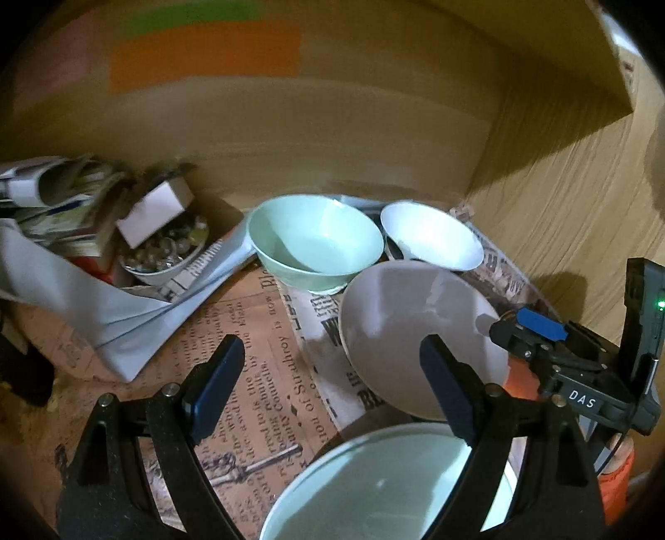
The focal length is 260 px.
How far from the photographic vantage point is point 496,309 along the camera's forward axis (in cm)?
29.4

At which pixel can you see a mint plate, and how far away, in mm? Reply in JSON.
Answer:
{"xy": [382, 482], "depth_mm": 136}

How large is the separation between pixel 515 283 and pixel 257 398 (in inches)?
15.16

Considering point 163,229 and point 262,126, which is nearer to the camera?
point 163,229

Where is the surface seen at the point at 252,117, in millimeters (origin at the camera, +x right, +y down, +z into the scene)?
(-87, -163, 232)

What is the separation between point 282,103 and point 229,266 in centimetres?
18.5

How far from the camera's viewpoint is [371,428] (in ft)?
0.568

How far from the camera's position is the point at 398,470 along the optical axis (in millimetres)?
140

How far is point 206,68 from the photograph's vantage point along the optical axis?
173 mm

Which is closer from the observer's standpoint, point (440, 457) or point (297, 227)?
point (440, 457)

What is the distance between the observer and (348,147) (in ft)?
0.969

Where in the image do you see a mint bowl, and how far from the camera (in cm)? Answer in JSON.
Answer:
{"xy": [316, 245], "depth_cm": 31.7}

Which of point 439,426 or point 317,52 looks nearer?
point 439,426

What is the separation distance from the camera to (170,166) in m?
0.233

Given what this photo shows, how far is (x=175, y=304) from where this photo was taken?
20.8cm

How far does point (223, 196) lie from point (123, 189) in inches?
5.05

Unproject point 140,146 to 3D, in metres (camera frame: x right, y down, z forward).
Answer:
(-0.213, -0.135, 0.200)

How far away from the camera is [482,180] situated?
1.182 ft

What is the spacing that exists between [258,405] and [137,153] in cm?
28.9

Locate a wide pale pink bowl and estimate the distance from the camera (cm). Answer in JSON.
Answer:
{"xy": [416, 328], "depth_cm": 24.8}
